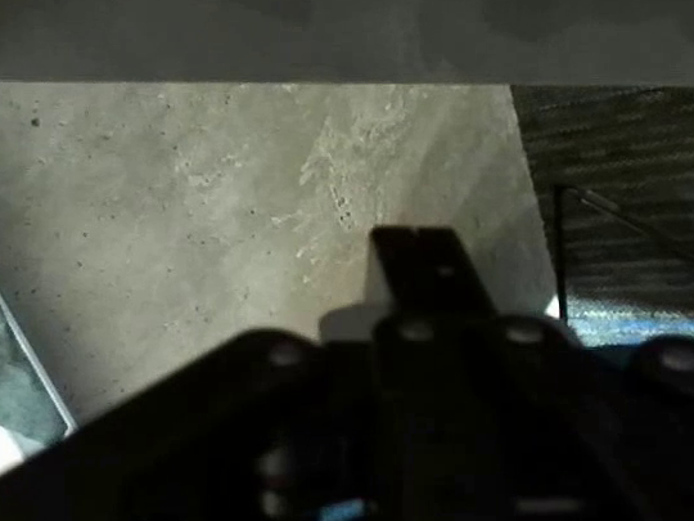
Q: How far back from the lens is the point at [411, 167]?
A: 47.4 inches, roughly.
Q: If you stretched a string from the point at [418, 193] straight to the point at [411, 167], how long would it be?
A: That's roughly 1.5 inches.
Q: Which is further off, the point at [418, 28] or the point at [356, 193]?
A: The point at [356, 193].
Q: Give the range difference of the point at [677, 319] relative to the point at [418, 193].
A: by 11.0 inches
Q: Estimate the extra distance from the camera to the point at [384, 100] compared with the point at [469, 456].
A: It's 41.5 inches deeper.
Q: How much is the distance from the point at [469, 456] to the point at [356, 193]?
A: That's roughly 40.1 inches.
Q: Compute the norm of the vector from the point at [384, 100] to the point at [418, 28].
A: About 35.5 inches.
